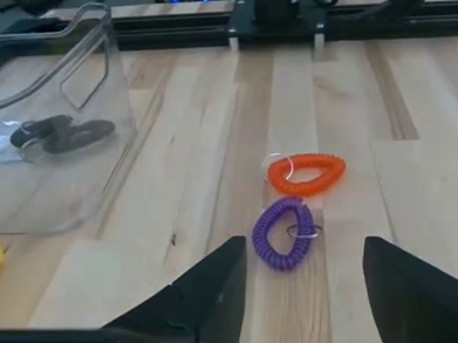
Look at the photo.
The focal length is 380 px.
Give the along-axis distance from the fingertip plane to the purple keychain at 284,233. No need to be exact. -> 14 centimeters
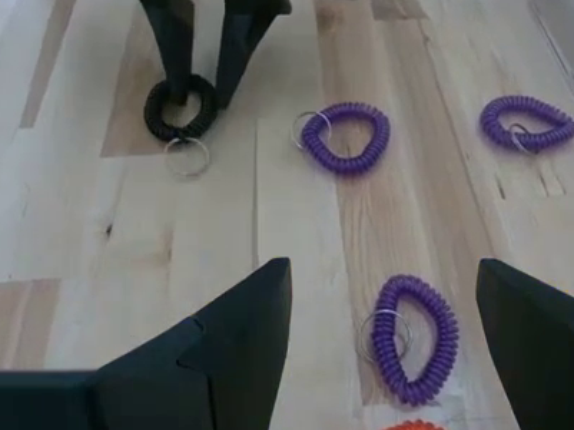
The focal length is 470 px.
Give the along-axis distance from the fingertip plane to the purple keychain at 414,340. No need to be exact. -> 8 centimeters
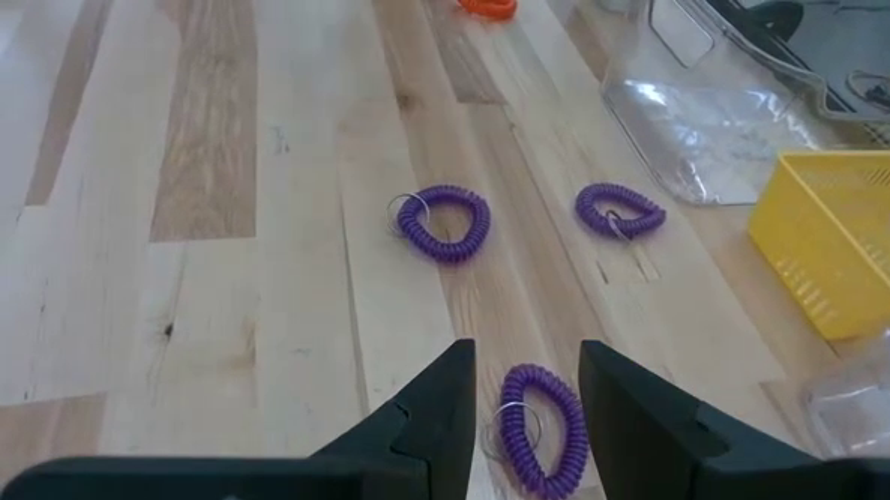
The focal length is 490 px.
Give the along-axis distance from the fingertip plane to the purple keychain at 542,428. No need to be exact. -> 8 centimeters
